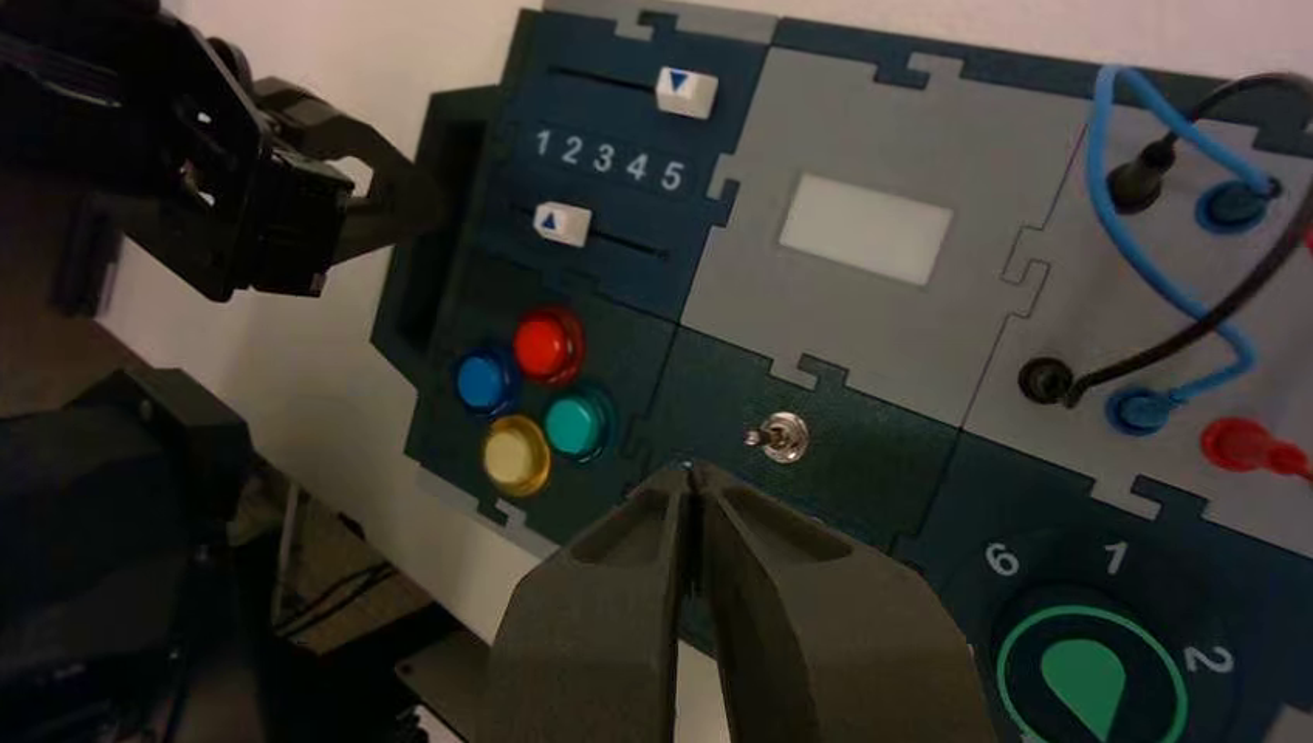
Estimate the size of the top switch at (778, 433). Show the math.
Real size ≈ 1.7 cm
Opposite edges: (762, 424), (806, 450)
Size in pixels = √((806 − 762)² + (450 − 424)²) = 51 px
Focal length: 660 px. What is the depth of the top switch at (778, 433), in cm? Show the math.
Depth = focal length × real size ÷ size in pixels = 660 × 1.7 ÷ 51 = 22.0 cm
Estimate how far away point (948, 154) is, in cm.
20.2
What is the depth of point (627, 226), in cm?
24.8
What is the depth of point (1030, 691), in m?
0.17
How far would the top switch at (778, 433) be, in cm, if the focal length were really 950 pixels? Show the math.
Depth = focal length × real size ÷ size in pixels = 950 × 1.7 ÷ 51 = 31.7 cm
